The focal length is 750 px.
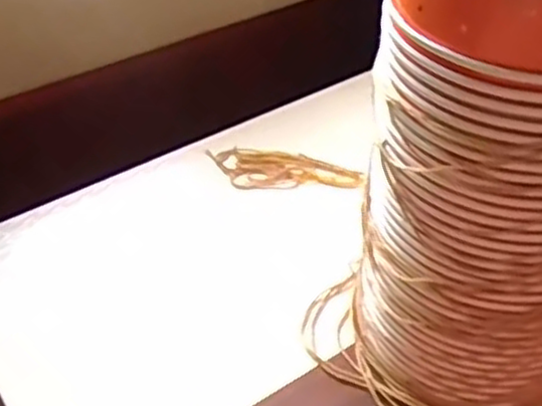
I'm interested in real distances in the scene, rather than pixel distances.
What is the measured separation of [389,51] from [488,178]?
0.304 feet

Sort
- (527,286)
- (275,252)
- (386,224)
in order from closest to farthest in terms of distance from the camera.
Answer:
(527,286)
(386,224)
(275,252)

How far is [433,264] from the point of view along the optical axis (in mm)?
443

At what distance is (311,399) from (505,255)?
190mm

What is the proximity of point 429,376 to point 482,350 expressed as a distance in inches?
1.88

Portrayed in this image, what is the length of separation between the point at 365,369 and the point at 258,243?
0.217 meters

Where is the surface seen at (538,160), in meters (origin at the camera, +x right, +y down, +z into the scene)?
(0.132, -0.021, 0.368)

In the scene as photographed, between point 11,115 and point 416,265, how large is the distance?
596 millimetres

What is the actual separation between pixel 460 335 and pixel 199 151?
35.9 cm

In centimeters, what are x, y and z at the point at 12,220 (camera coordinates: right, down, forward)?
(-22.7, 1.5, 66.7)

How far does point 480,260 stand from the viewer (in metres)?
0.419

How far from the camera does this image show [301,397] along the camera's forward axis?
53.4cm

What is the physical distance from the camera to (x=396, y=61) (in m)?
0.411

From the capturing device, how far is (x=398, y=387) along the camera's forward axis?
20.72 inches

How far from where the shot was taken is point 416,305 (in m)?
0.467

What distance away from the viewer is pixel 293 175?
0.714 metres

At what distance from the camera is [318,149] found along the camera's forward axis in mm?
786

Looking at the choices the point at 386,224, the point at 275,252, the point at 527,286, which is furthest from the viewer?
the point at 275,252

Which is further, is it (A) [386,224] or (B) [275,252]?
(B) [275,252]

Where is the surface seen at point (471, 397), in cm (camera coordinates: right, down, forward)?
(13.0, 12.6, 49.1)

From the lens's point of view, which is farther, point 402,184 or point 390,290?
point 390,290

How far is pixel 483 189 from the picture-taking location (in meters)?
0.389
